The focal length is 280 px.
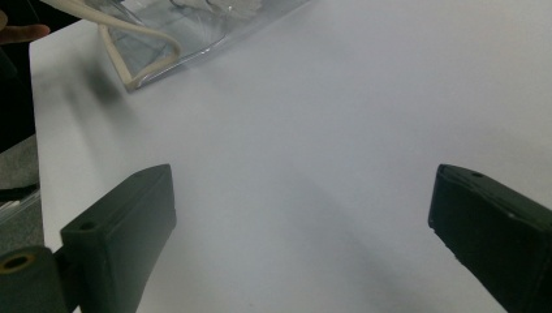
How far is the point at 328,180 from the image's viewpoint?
0.179 meters

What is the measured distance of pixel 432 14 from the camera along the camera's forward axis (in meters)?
0.255

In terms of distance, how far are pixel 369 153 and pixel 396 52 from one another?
0.107 metres

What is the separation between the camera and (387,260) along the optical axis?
14.4 centimetres

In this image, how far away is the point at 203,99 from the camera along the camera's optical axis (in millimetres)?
257

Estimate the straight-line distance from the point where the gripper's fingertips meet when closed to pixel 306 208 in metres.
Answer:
0.065

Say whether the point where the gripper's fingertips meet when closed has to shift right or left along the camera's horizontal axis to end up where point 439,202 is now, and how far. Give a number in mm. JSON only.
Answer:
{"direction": "right", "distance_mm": 43}

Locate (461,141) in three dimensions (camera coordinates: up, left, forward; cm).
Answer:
(0.9, -11.5, 17.3)

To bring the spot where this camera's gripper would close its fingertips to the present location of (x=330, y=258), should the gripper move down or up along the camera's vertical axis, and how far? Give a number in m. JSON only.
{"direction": "down", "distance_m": 0.048}

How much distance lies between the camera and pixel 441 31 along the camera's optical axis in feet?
0.783

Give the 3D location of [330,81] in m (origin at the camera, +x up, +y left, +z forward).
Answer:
(0.061, -0.045, 0.233)

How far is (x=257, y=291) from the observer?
0.488 feet

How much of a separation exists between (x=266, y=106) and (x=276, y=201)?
0.089 meters

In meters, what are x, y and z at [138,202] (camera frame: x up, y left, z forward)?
(-0.012, 0.034, 0.070)

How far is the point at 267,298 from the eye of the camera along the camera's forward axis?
0.478 feet

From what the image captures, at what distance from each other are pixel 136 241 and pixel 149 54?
30.4cm

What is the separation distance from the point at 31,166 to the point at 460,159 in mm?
1770

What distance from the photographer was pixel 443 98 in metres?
0.196

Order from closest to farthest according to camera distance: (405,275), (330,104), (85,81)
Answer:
(405,275) < (330,104) < (85,81)

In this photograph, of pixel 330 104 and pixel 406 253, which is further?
pixel 330 104

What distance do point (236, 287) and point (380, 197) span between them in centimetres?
9.6

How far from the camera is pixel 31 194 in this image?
1242 millimetres

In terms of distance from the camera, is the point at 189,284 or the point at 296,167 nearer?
the point at 189,284

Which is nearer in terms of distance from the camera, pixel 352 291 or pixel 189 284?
pixel 352 291

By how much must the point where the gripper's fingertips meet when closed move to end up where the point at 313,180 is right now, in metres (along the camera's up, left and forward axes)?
(-0.009, -0.015, 0.069)

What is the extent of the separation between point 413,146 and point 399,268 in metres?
0.077

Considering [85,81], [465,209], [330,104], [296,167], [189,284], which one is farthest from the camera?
[85,81]
